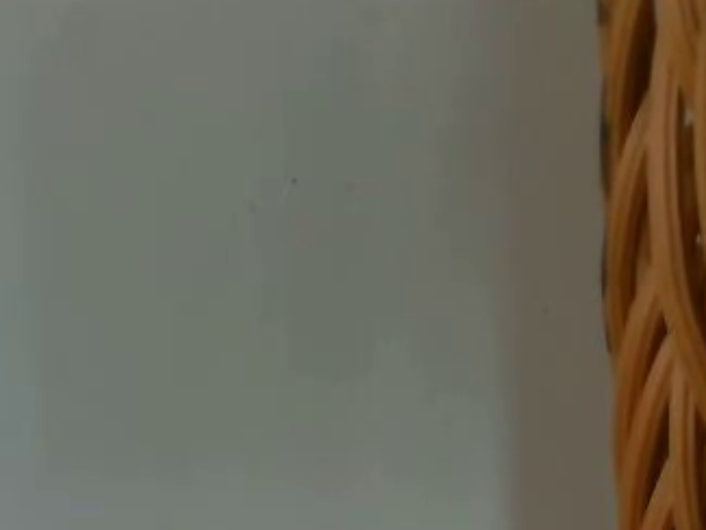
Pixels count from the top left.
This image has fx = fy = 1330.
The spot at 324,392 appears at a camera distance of 21 cm.
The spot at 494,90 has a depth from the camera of 23 cm.
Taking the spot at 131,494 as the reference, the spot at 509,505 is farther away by 3 cm.
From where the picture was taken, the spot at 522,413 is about 23 cm away.
